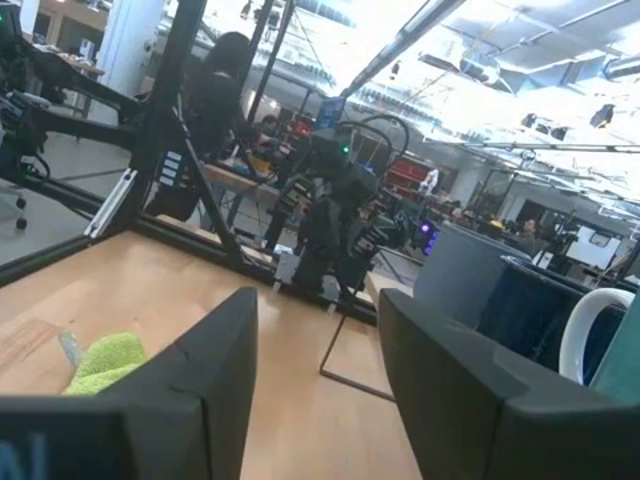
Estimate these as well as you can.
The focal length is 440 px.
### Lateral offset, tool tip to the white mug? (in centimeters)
18.7 cm right, more or less.

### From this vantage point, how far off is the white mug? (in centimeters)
That's 25.2 cm.

